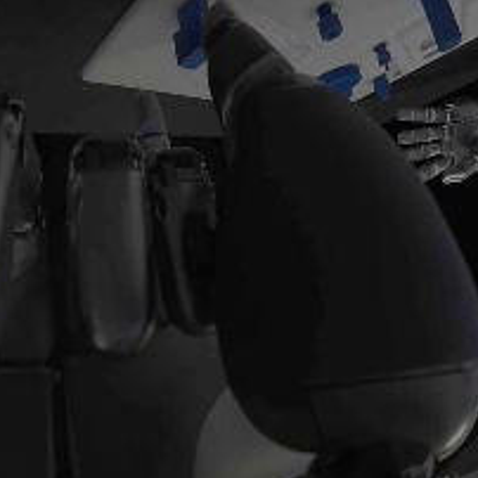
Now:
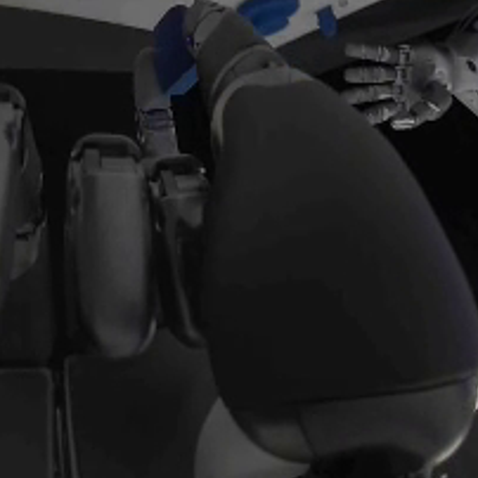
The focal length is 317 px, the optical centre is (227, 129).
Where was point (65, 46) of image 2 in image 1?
[168, 116]
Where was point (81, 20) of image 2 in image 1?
[188, 96]
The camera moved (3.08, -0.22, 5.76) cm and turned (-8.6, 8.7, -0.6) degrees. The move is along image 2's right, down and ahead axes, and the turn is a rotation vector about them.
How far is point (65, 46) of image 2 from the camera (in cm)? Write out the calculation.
Same point in image 1: (168, 116)
Lens distortion: too large to triangulate
Depth ~ 24.5 cm
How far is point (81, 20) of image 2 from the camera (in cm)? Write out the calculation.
Same point in image 1: (188, 96)
Lens distortion: too large to triangulate
Depth ~ 21.6 cm
